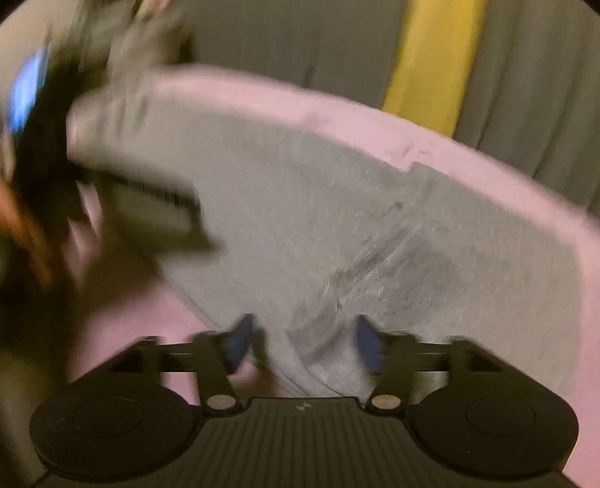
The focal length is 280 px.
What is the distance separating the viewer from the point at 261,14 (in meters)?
0.961

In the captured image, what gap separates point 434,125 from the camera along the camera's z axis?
0.946m

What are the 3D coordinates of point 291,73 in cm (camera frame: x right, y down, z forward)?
(-6.7, -85.8, 113.5)

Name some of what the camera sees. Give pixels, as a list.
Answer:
- pants (318, 225)

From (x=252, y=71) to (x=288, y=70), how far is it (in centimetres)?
22.4

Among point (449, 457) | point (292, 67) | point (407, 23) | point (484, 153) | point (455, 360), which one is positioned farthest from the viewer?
point (292, 67)

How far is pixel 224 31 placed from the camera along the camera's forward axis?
1096 mm

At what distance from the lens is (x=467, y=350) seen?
0.254 feet

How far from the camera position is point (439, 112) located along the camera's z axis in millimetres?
899

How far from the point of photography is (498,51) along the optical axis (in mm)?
607

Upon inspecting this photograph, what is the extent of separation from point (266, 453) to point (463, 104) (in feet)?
3.797

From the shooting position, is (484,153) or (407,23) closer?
(407,23)

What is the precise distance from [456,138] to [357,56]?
523 mm

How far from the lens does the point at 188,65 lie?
1.341 m

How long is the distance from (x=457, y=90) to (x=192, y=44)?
4.778ft

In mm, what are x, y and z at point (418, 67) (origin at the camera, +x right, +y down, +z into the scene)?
(428, -703, 824)

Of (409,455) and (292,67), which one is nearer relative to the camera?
(409,455)

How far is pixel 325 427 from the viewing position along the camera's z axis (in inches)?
1.99
